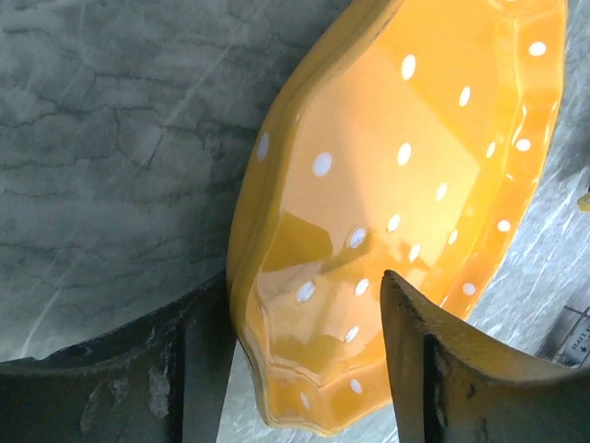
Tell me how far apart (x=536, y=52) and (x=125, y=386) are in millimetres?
192

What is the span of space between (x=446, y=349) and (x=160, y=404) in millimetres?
54

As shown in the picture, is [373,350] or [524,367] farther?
[373,350]

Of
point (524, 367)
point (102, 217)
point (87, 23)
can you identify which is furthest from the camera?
point (102, 217)

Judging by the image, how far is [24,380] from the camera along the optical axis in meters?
0.05

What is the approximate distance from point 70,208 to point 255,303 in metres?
0.06

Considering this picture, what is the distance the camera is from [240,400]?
18.8 cm

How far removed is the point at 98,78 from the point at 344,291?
11.5 centimetres

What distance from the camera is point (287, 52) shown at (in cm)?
12.7

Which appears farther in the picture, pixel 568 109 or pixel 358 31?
pixel 568 109

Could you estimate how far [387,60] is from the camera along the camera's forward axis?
13.7 centimetres

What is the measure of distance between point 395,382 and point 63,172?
10.1 cm

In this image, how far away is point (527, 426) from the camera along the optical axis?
0.149 feet

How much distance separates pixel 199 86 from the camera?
0.382ft

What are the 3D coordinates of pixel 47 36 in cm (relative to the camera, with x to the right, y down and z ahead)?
(-5.2, -3.9, 9.3)

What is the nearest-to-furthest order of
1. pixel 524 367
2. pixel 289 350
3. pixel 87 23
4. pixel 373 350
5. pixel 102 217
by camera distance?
pixel 524 367 < pixel 87 23 < pixel 102 217 < pixel 289 350 < pixel 373 350

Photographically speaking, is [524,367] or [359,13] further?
[359,13]

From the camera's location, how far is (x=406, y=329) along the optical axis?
0.323 ft

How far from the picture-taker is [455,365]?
0.218 feet

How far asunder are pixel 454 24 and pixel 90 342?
150 millimetres

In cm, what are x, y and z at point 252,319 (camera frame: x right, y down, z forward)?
(-1.3, 2.9, 12.7)

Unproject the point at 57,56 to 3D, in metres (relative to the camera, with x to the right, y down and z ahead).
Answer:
(-0.052, -0.036, 0.095)

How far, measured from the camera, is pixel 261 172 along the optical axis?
0.11 metres
